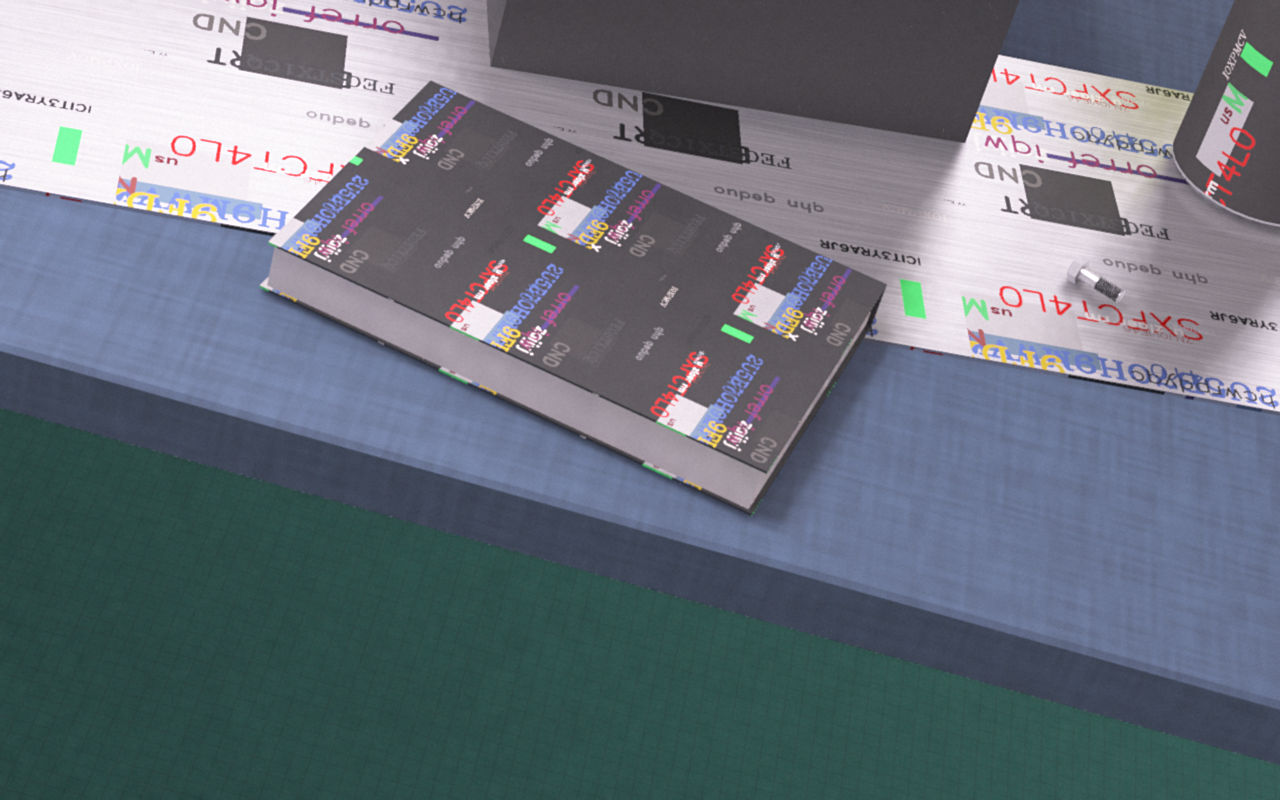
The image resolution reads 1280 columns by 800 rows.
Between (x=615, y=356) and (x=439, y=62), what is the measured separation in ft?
0.67

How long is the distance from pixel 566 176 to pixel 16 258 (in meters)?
0.20

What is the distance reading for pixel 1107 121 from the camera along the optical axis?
1.23 metres

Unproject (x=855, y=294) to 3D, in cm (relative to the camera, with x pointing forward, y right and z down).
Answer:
(105.2, 7.9, -3.9)

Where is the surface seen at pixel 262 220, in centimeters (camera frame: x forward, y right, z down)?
(103.5, -13.6, -6.4)

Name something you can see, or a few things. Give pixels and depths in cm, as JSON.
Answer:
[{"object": "book", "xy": [579, 292], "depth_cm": 101.3}]

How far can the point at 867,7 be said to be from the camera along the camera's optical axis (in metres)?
1.14

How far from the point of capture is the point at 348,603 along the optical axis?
2.01m

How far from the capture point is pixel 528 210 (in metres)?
1.04

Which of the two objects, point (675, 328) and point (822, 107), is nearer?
point (675, 328)

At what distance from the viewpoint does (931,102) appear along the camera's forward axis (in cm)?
117.4

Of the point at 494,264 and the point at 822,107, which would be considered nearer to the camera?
the point at 494,264

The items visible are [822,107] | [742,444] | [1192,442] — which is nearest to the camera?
[742,444]

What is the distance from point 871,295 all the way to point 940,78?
15.0cm

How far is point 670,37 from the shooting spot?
114.4cm

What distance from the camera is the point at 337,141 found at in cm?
108.3

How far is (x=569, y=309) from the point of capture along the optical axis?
1.00 m

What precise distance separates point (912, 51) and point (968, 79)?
0.092 ft
